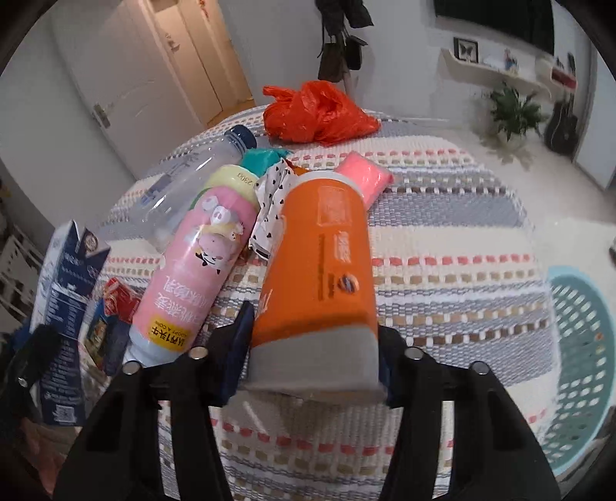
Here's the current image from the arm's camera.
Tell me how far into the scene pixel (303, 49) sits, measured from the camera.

113.4cm

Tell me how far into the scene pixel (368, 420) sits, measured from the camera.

10.6cm

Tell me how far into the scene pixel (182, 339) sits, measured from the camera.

12.9cm

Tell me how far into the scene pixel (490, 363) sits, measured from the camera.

10.2cm

